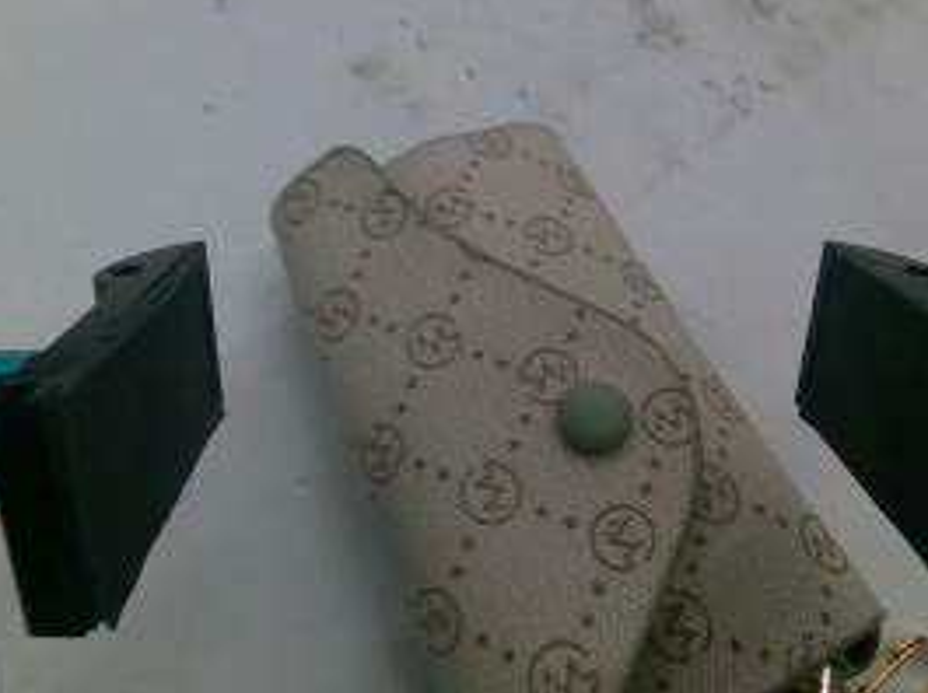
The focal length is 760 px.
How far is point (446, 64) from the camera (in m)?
0.189
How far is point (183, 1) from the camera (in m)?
0.201
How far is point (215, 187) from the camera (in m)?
0.168
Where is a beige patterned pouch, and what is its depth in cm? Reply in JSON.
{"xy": [625, 568], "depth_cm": 9.2}
